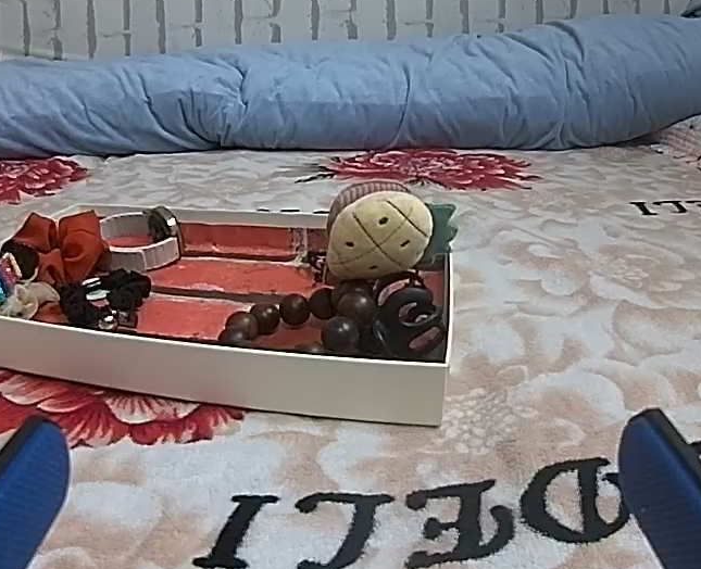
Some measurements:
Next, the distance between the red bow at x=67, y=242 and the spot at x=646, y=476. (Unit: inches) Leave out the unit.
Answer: 16.8
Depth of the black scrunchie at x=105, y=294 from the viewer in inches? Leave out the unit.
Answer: 17.1
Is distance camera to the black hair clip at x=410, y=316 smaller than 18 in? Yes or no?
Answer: Yes
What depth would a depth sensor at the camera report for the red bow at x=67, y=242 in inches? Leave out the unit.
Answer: 17.5
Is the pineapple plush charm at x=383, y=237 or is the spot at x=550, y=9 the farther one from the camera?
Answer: spot at x=550, y=9
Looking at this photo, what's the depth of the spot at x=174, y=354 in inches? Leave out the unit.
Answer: 12.8
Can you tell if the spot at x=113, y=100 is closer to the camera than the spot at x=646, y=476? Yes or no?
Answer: No
